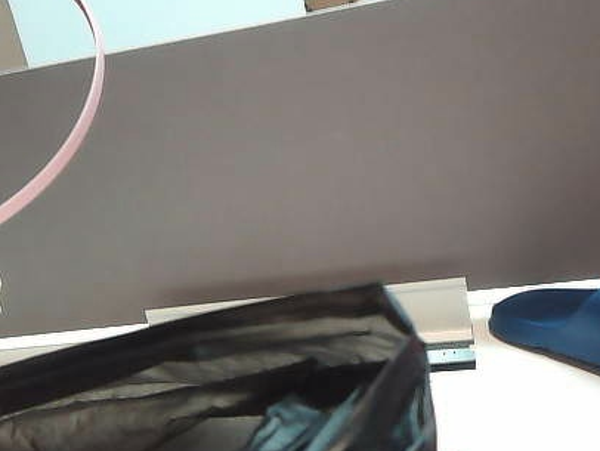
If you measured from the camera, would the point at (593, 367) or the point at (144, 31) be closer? the point at (593, 367)
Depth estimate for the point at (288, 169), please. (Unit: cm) 73.5 cm
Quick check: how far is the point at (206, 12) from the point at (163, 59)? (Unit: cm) 165.4 cm
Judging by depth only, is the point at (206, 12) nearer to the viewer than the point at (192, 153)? no
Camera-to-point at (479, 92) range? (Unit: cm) 67.0 cm
